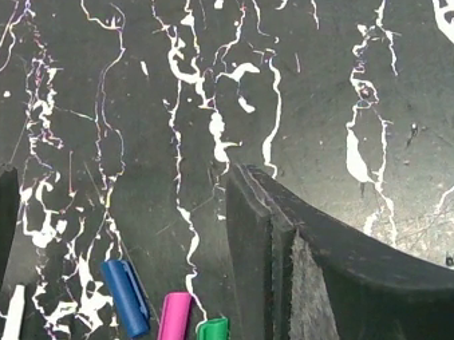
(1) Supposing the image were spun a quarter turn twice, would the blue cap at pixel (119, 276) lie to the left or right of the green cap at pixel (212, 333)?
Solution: right
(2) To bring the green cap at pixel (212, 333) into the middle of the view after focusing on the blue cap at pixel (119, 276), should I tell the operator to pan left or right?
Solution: right
